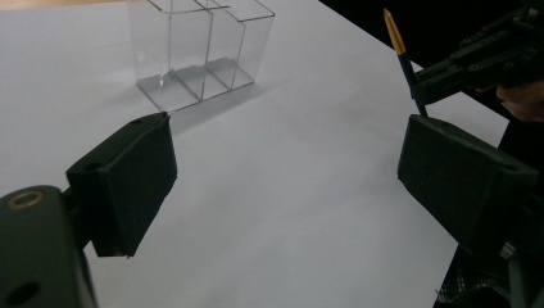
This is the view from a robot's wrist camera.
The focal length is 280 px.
(1) How far do you reckon the organizer at 199,49 is from the spot at 517,190?
Solution: 237mm.
(2) please estimate depth for the organizer at 199,49
Solution: 242mm.
(3) the pen at 402,54 further from lens than the spot at 102,67
Write 1 for yes and 0 for no.
Solution: 0
(4) Depth to the spot at 421,239, please.
Solution: 261mm.
(5) distance camera the spot at 279,227
Solution: 227mm.
(6) Depth to the spot at 246,36, please.
Solution: 276mm.
(7) For this image, is the spot at 203,235 less than 410mm away from the camera? Write 1 for yes and 0 for no.
Solution: 1
